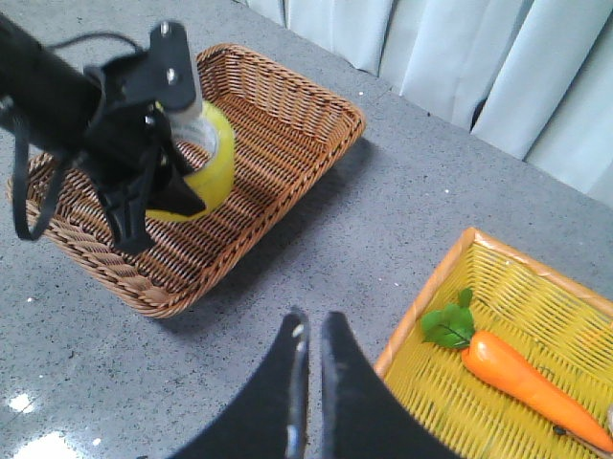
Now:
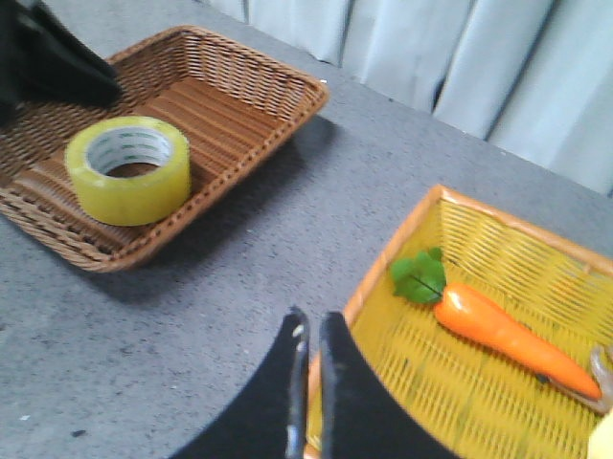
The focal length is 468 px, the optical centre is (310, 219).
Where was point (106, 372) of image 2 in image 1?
[163, 401]
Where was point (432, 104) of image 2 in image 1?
[471, 122]
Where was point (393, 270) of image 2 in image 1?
[423, 321]
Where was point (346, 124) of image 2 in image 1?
[382, 143]
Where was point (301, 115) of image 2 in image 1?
[338, 146]
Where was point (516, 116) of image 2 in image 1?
[558, 140]
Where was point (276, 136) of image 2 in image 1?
[314, 171]
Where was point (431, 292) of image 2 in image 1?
[459, 338]
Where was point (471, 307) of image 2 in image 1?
[496, 359]
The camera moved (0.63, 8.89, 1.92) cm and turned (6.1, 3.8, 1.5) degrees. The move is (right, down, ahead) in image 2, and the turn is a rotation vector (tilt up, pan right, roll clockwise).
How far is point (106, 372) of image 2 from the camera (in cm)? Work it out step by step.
In image 1: (163, 401)
Lens distortion: small
With the camera's turn undone = (163, 401) rotated by (-6.1, -3.8, -1.5) degrees = (126, 471)
Shift in y = 471 - 372 = 99 px
Pixels from centre = 471 - 219 = 252 px
Depth = (focal length * move down - pixels from centre * move ahead) / shift = (468 * 8.89 - 252 * 1.92) / 99 = (4160.52 - 483.84) / 99 = 3676.68 / 99 = 37.1 cm
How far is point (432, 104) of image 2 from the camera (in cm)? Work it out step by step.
In image 1: (471, 122)
Lens distortion: small
With the camera's turn undone = (471, 122) rotated by (-6.1, -3.8, -1.5) degrees = (433, 171)
Shift in y = 171 - 104 = 67 px
Pixels from centre = 171 - 219 = -48 px
Depth = (focal length * move down - pixels from centre * move ahead) / shift = (468 * 8.89 - (-48) * 1.92) / 67 = (4160.52 - (-92.16)) / 67 = 4252.68 / 67 = 63.5 cm
